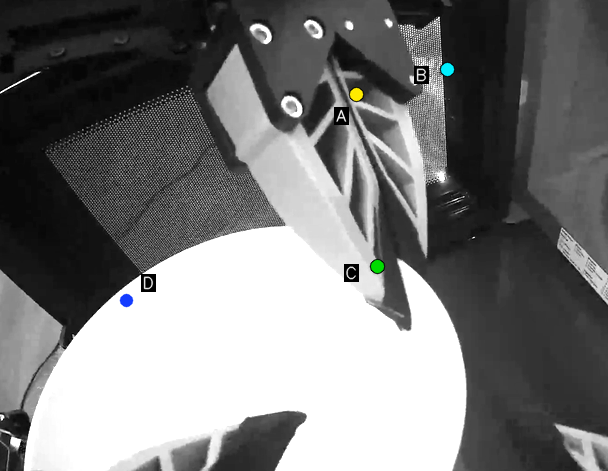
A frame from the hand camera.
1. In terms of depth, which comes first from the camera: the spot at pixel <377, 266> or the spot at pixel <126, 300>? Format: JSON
{"answer": "spot at pixel <377, 266>"}
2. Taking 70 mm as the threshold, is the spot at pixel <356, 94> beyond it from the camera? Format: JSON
{"answer": true}
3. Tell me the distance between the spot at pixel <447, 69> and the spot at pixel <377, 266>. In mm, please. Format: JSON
{"answer_mm": 259}
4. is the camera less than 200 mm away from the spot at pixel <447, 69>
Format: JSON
{"answer": false}
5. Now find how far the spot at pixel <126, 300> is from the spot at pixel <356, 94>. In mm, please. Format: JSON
{"answer_mm": 98}
